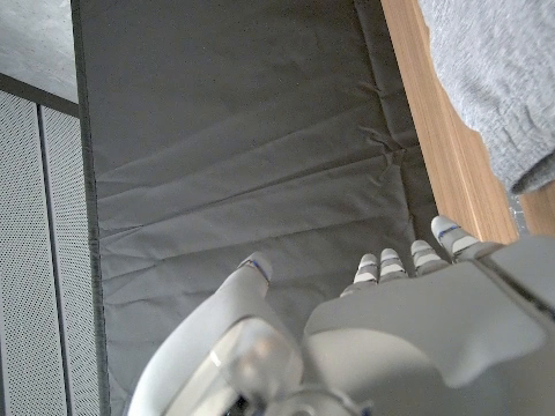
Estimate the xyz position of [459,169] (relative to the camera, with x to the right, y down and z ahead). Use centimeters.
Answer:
(22.1, -4.3, 28.4)

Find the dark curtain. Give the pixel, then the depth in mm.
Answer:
(243, 138), 592 mm

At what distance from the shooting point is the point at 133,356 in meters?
0.64

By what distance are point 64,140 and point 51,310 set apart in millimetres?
771

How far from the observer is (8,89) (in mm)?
1370

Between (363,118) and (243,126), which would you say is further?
(243,126)

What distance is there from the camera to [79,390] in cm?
128.8

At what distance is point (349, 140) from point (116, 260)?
0.61 meters

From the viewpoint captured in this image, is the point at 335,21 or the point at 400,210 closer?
the point at 400,210

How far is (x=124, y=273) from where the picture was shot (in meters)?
0.67

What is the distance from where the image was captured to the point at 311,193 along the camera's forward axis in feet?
1.70

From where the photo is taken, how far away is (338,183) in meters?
0.50

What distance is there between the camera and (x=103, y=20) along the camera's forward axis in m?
0.80

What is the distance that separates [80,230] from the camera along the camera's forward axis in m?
1.45

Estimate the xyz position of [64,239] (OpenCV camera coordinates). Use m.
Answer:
(-1.006, 0.146, 1.395)

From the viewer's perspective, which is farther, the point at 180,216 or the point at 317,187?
the point at 180,216

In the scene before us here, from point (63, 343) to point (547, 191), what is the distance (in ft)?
5.67

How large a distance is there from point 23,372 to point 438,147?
5.496 feet
